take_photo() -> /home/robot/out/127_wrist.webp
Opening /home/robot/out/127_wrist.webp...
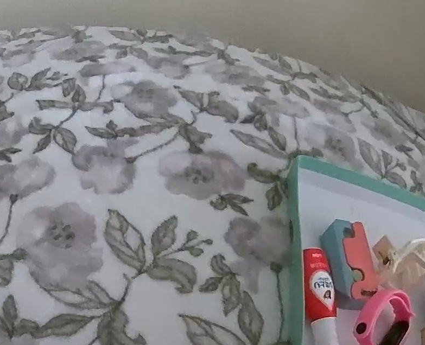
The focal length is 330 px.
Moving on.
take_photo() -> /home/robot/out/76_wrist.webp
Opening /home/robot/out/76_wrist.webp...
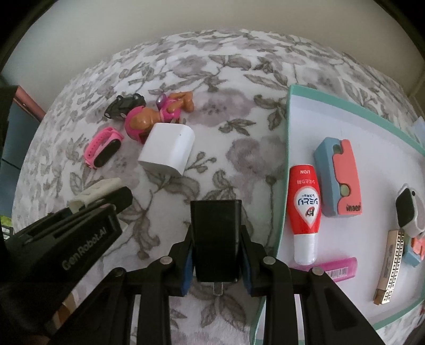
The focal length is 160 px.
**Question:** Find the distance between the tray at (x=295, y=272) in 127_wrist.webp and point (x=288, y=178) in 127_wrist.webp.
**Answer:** The tray at (x=295, y=272) in 127_wrist.webp and point (x=288, y=178) in 127_wrist.webp are 0.096 m apart.

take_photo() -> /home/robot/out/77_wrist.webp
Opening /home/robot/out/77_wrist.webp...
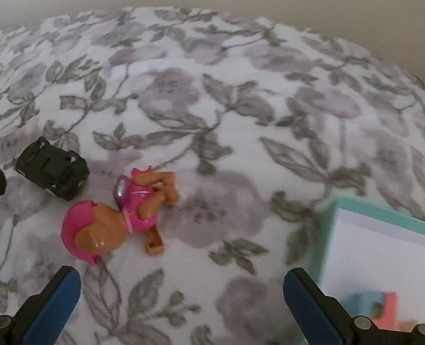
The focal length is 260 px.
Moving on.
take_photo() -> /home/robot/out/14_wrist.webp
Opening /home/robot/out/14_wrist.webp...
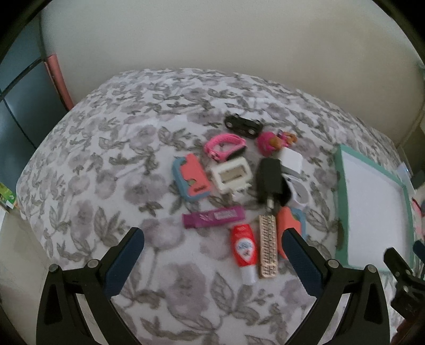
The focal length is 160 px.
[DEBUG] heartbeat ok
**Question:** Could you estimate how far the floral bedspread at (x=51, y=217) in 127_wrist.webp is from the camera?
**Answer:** Seen from the camera, the floral bedspread at (x=51, y=217) in 127_wrist.webp lies at a depth of 0.235 m.

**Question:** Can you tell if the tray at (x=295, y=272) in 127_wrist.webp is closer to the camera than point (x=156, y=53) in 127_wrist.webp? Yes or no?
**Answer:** yes

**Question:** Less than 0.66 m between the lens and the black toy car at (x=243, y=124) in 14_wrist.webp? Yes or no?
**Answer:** yes

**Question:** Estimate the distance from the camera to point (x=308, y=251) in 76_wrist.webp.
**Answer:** The camera sees point (x=308, y=251) in 76_wrist.webp at a depth of 0.099 m.

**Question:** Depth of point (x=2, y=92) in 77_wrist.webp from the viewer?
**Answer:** From the look of it, point (x=2, y=92) in 77_wrist.webp is 0.254 m from the camera.

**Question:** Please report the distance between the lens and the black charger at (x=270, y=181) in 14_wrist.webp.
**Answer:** The black charger at (x=270, y=181) in 14_wrist.webp lies at roughly 0.201 m from the camera.

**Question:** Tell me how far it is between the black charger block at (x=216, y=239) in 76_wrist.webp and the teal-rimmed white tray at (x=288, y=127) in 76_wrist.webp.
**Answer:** Between the black charger block at (x=216, y=239) in 76_wrist.webp and the teal-rimmed white tray at (x=288, y=127) in 76_wrist.webp, the distance is 0.100 m.

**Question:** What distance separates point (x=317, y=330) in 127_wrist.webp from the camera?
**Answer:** From the lens, point (x=317, y=330) in 127_wrist.webp is about 0.199 m away.

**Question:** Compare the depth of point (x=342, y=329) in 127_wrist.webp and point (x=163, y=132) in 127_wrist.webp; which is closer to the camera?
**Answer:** Of point (x=342, y=329) in 127_wrist.webp and point (x=163, y=132) in 127_wrist.webp, the camera is closer to point (x=342, y=329) in 127_wrist.webp.

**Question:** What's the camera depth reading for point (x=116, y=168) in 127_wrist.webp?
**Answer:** Measured from the camera, point (x=116, y=168) in 127_wrist.webp is 0.281 m away.

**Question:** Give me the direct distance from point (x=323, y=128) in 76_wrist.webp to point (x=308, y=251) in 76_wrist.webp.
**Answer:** Point (x=323, y=128) in 76_wrist.webp and point (x=308, y=251) in 76_wrist.webp sit about 0.127 m from each other.

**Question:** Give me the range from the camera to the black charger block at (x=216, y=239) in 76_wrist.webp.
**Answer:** In camera coordinates, the black charger block at (x=216, y=239) in 76_wrist.webp has a depth of 0.090 m.

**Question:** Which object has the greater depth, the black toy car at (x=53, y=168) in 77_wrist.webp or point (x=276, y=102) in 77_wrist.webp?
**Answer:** Between point (x=276, y=102) in 77_wrist.webp and the black toy car at (x=53, y=168) in 77_wrist.webp, the one that lies farther from the camera is point (x=276, y=102) in 77_wrist.webp.

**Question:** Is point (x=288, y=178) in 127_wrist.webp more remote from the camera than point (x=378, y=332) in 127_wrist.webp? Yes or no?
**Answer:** yes

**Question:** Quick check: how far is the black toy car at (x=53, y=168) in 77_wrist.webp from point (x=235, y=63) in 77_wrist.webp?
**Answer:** From the black toy car at (x=53, y=168) in 77_wrist.webp to point (x=235, y=63) in 77_wrist.webp it is 0.202 m.

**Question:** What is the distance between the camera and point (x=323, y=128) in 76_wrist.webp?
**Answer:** The camera sees point (x=323, y=128) in 76_wrist.webp at a depth of 0.140 m.

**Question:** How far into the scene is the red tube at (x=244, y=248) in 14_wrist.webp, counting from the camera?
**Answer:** The scene depth at the red tube at (x=244, y=248) in 14_wrist.webp is 0.176 m.

